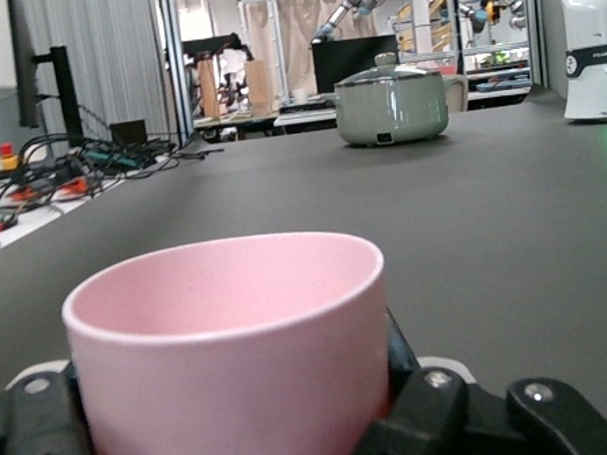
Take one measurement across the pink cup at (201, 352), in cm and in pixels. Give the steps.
Physical size ≈ 6.4 cm
Endpoints: (72, 352), (385, 352)
Size in the image = 385 − 72 = 313 px
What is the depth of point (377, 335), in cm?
11.0
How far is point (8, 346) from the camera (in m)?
0.35
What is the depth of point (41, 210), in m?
0.93
